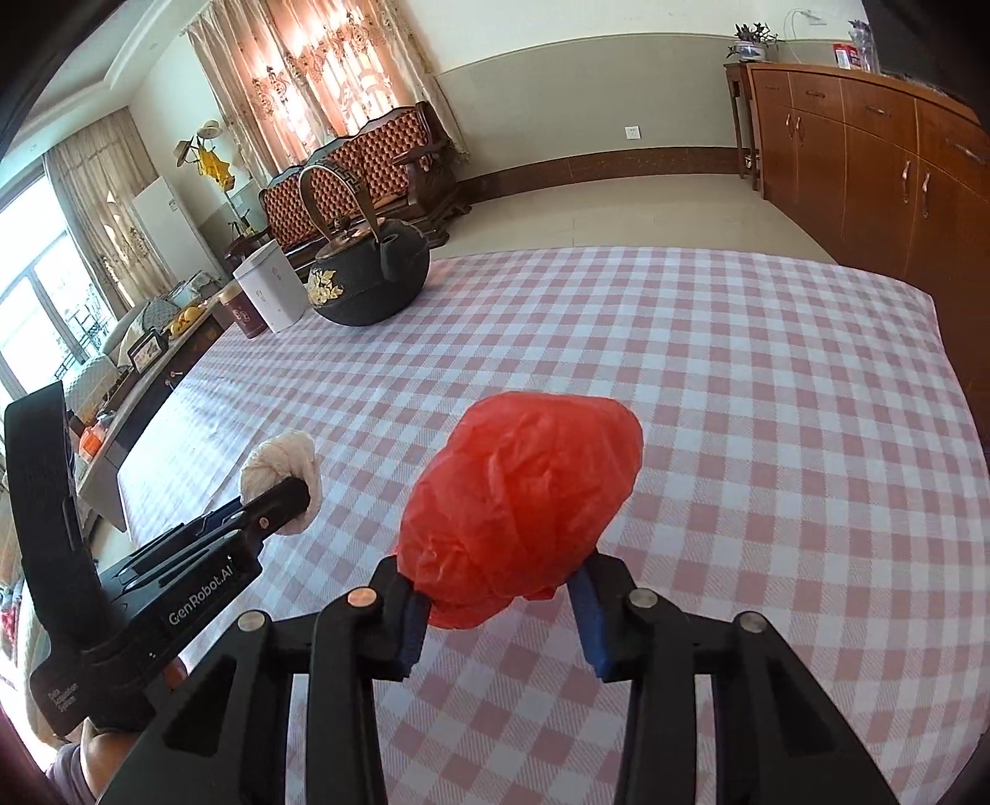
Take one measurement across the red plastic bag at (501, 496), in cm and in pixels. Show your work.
Physical size: about 4.4 cm
Edge pixels: (439, 452), (586, 556)
Size in the image = sqrt((586 - 439)^2 + (556 - 452)^2) = 180 px
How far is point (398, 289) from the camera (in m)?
0.357
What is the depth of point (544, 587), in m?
0.089
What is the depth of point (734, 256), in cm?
27.9
